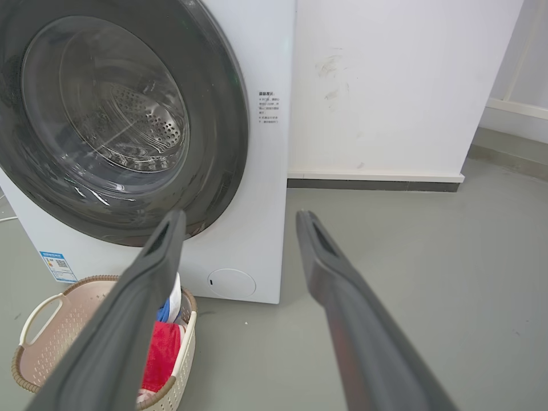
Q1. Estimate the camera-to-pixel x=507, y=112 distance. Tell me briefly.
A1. It's 55.6 inches away.

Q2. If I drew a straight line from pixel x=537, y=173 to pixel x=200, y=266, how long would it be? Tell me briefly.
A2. My estimate is 56.2 inches.

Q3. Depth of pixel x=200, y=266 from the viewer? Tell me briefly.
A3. Depth: 24.3 inches.

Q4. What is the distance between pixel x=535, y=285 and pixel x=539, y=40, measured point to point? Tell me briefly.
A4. That's roughly 41.5 inches.

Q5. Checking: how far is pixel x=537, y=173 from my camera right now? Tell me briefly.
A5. Roughly 49.7 inches from the viewpoint.

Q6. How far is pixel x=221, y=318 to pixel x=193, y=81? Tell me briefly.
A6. Straight line: 21.2 inches.

